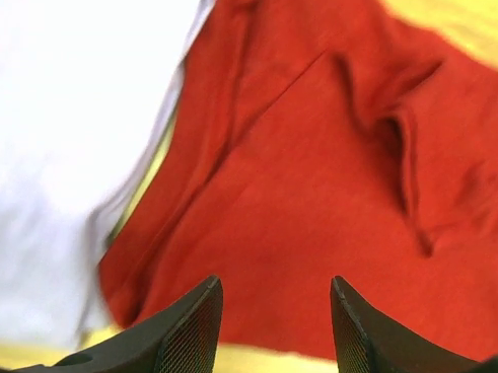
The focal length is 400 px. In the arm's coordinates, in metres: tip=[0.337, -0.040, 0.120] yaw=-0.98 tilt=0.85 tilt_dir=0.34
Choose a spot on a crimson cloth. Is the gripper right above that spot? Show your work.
Crimson cloth: pixel (345, 146)
Where the gripper would land: (236, 255)
Offset right in the image ≈ 0.071 m
Offset up in the image ≈ 0.069 m
Image right, in the arm's axes = (cos(yaw), sin(yaw)) = (cos(-0.98), sin(-0.98)) = (0.557, -0.830)
Image up, in the arm's axes = (-sin(yaw), cos(yaw)) = (0.830, 0.557)
Move = offset right * image right + offset up * image up = 0.071 * (0.557, -0.830) + 0.069 * (0.830, 0.557) = (0.097, -0.020) m
New position = tip + move = (0.337, -0.040) + (0.097, -0.020) = (0.434, -0.060) m
Distance to move = sqrt(0.097^2 + (-0.020)^2) = 0.099 m
Lined up (within 0.02 m)? 0.099 >= 0.02, so no
